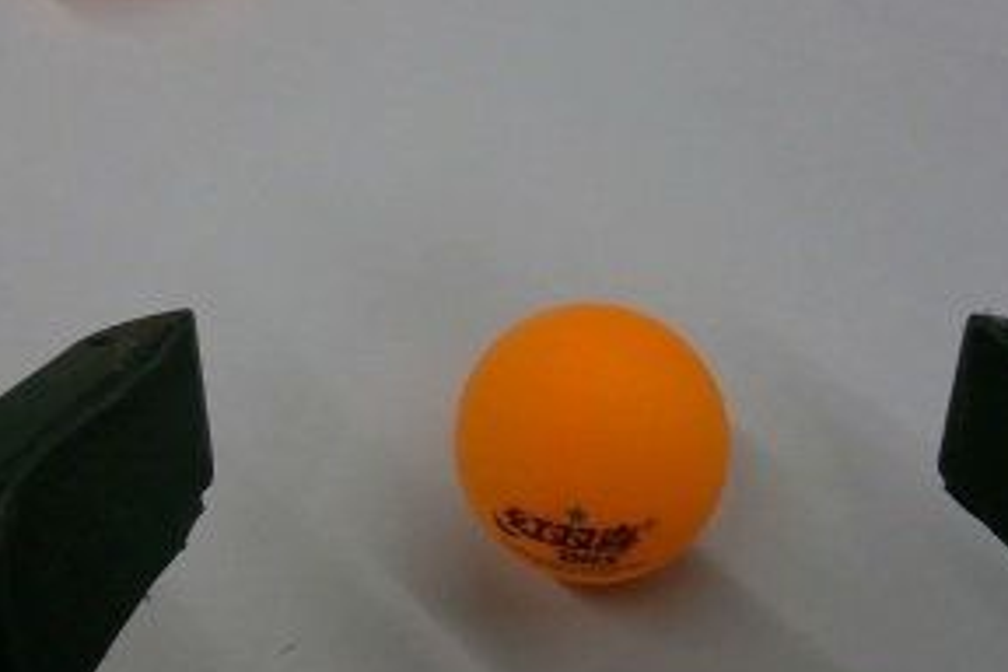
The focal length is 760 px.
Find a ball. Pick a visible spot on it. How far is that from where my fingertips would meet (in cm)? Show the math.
Where the fingertips would meet: pixel (569, 348), depth ≈ 11.2 cm
Ball: pixel (589, 421), depth ≈ 9.6 cm
Forward = object depth - fingertip depth = 9.6 - 11.2 = -1.6 cm
Right of the fingertips ≈ 0.1 cm
Down from the fingertips ≈ 0.8 cm
Total distance = √(forward² + right² + down²) = √((-1.6)² + 0.1² + 0.8²) = 1.8 cm
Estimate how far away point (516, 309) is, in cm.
15.2
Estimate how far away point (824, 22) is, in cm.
21.3
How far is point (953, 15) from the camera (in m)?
0.217
